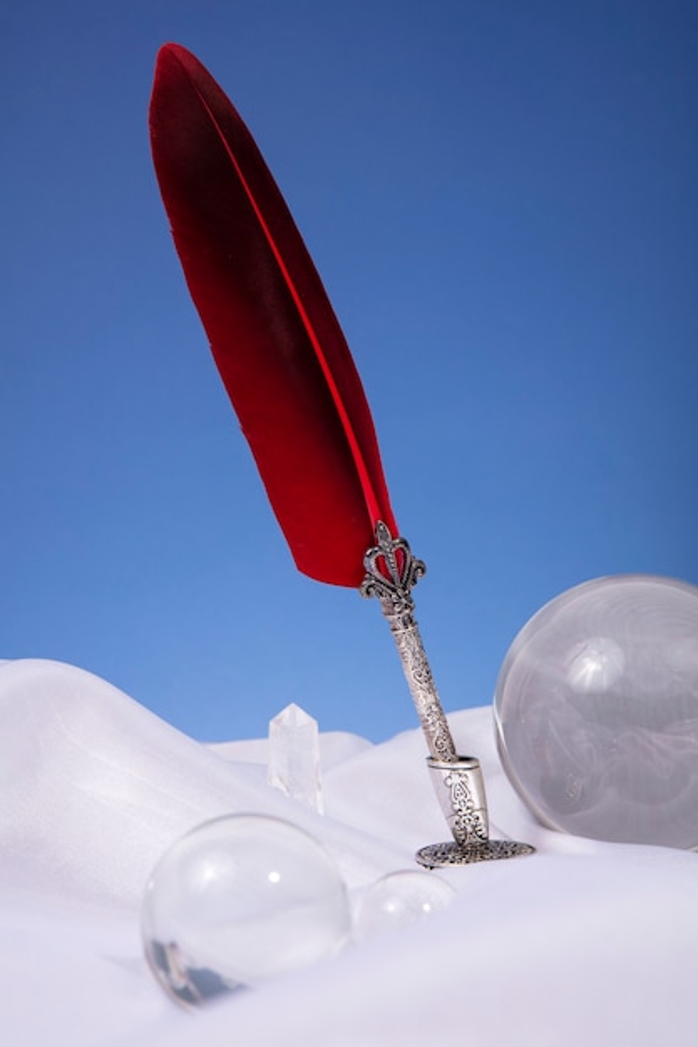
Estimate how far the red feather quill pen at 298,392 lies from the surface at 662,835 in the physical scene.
191 mm
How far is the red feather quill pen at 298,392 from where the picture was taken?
672 mm
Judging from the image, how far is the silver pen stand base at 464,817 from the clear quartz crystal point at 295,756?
80 mm
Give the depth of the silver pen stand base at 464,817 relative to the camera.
648 mm
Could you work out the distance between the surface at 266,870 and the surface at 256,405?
243 mm
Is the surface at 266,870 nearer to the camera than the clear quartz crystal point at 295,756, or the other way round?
The surface at 266,870
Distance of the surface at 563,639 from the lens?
639 mm
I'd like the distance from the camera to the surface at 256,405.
673 mm
